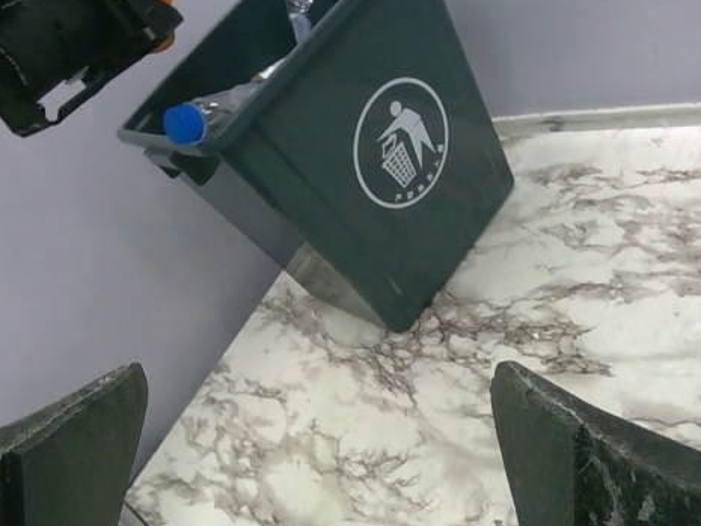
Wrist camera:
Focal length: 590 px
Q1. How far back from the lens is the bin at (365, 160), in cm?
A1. 58.7 cm

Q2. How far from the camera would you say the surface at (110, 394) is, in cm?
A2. 12.5 cm

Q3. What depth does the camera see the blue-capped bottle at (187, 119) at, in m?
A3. 0.473 m

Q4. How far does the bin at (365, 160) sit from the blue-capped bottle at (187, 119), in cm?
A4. 18.4 cm

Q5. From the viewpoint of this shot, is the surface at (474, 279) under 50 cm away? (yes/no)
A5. no

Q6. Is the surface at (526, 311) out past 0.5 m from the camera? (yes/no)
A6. yes

